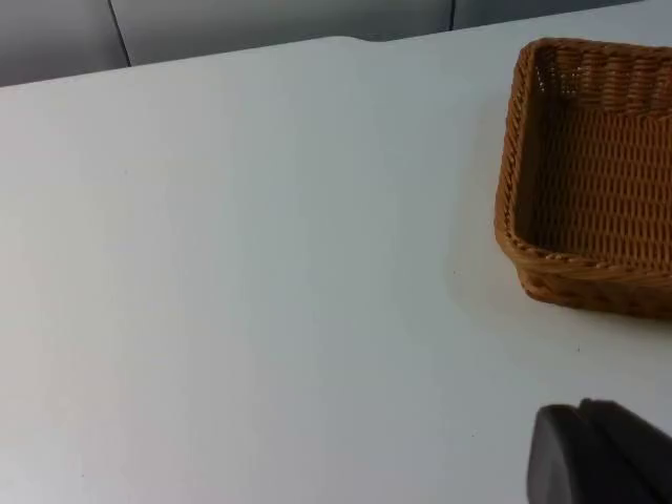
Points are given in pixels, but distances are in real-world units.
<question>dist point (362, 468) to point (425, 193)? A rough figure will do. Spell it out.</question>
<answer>Ten inches</answer>
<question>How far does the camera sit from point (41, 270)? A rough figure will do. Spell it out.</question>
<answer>Twenty-one inches</answer>
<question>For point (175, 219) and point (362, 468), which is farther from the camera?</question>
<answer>Point (175, 219)</answer>
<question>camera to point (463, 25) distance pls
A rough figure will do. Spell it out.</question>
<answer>Thirty-two inches</answer>
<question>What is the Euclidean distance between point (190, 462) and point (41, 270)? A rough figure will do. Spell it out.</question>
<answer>Nine inches</answer>
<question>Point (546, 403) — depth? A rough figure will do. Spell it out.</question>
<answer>Seventeen inches</answer>
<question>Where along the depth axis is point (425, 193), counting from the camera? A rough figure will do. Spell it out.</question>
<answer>Twenty-three inches</answer>
